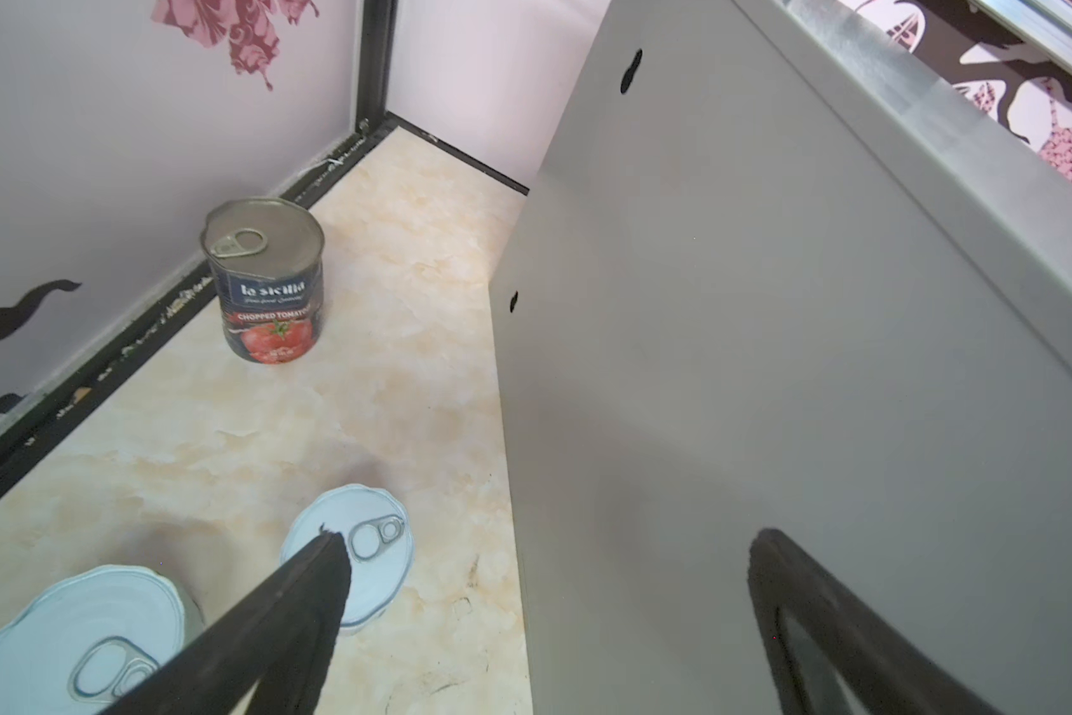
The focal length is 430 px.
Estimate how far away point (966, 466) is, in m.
0.10
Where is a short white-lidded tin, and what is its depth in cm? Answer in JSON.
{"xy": [362, 512], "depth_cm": 26.9}
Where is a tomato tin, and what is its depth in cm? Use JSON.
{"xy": [260, 239], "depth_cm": 29.7}
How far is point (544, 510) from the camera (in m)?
0.31
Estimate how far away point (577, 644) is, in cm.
25.2
